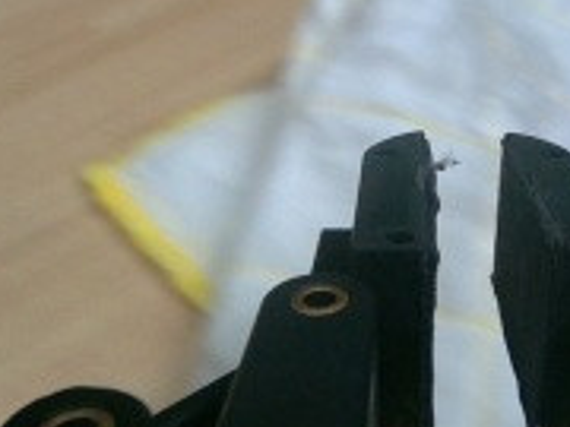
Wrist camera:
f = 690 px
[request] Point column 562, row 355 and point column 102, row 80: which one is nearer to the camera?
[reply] point column 562, row 355
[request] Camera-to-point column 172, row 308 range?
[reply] around 19.8 centimeters
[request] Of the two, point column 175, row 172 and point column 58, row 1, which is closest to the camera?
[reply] point column 175, row 172
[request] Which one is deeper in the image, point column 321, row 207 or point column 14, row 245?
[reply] point column 14, row 245
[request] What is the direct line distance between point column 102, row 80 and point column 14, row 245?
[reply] around 7.2 centimeters
